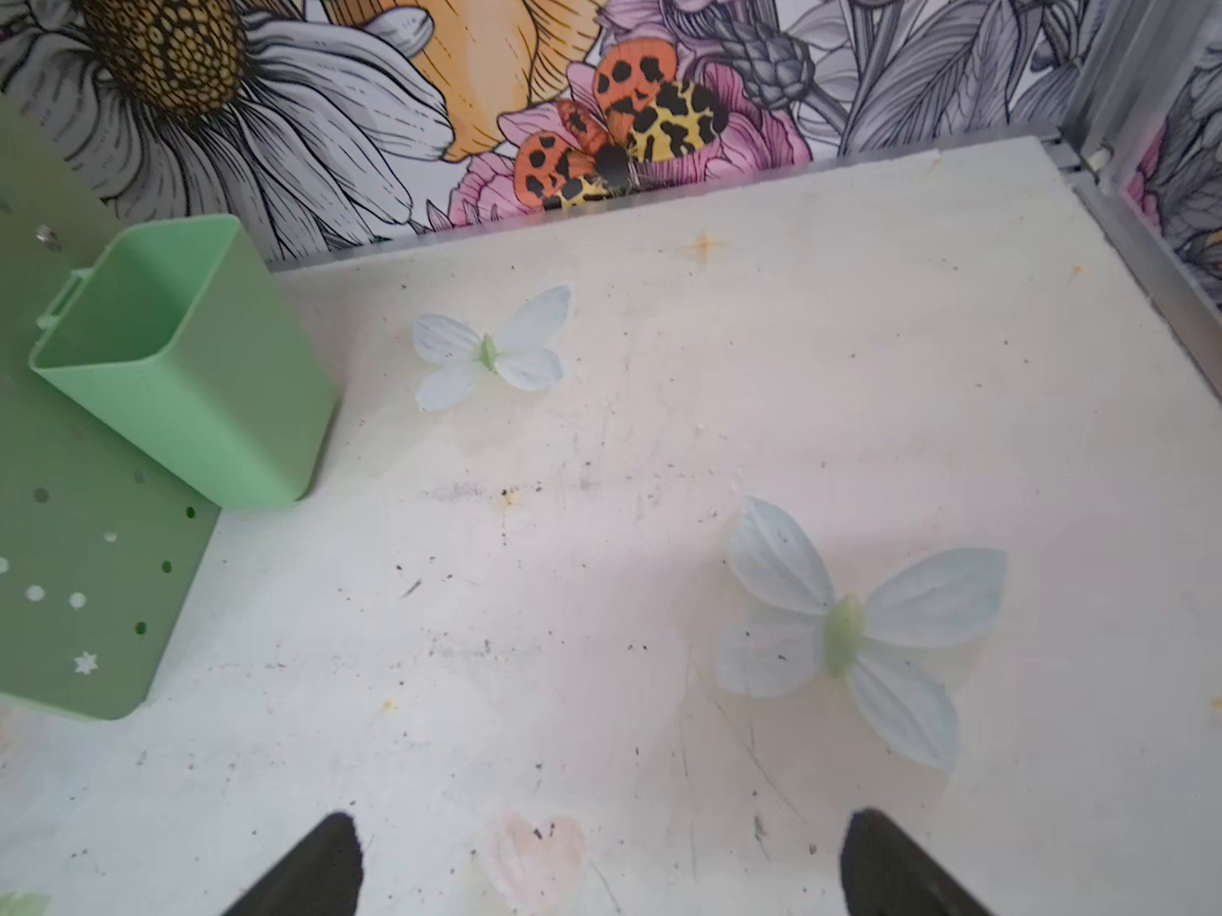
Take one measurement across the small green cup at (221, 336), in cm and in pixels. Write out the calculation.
True span ≈ 9.3 cm
Edge pixels: (140, 447), (268, 273)
Apparent span = √((268 − 140)² + (447 − 273)²) = 216 px
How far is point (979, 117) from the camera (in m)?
0.371
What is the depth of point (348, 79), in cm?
35.8
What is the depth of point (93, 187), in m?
0.417
